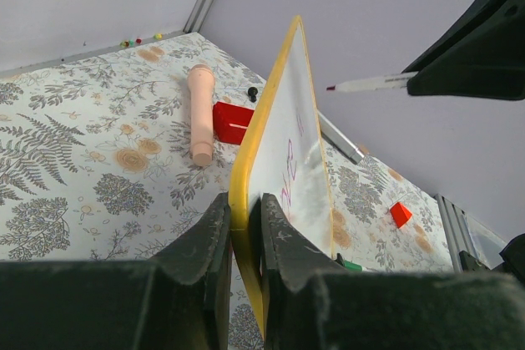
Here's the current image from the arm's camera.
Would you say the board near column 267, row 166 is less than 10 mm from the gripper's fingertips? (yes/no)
No

